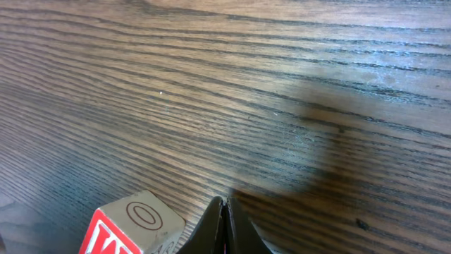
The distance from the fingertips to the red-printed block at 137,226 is 4 centimeters.
